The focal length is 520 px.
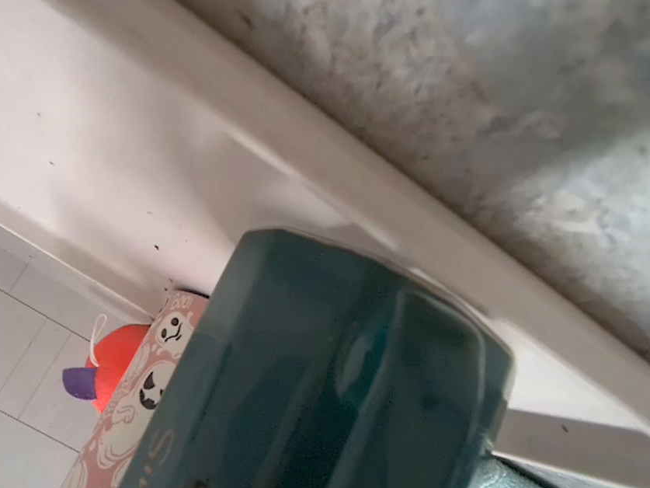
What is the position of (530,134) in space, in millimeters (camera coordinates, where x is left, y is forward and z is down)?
(-26, 69, -13)

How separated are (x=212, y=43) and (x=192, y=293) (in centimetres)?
20.1

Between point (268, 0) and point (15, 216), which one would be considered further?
point (15, 216)

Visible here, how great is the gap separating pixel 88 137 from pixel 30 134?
0.037m

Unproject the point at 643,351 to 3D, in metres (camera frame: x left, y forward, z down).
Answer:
(-0.062, 0.107, 0.019)

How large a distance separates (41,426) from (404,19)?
79.1 centimetres

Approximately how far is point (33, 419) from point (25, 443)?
0.029m

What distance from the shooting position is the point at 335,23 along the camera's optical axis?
0.218 ft

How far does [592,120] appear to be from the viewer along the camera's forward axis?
2.47 inches

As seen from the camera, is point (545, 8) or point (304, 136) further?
point (304, 136)

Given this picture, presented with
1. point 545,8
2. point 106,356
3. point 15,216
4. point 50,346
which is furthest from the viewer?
point 50,346

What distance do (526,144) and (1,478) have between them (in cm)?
80.7

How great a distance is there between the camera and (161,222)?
181mm

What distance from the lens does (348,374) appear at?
0.084 m

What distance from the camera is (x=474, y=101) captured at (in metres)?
0.068

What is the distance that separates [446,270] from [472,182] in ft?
0.045

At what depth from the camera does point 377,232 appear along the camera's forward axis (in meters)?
0.078

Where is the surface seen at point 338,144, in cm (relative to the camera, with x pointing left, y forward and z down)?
(-0.2, 7.6, -1.4)

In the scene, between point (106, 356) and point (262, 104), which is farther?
point (106, 356)

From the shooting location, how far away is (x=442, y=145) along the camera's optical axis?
0.079m

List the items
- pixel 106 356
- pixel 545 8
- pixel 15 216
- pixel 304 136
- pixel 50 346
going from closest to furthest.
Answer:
pixel 545 8 < pixel 304 136 < pixel 15 216 < pixel 106 356 < pixel 50 346

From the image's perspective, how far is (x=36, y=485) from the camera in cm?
69.1

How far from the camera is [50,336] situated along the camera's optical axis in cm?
71.4
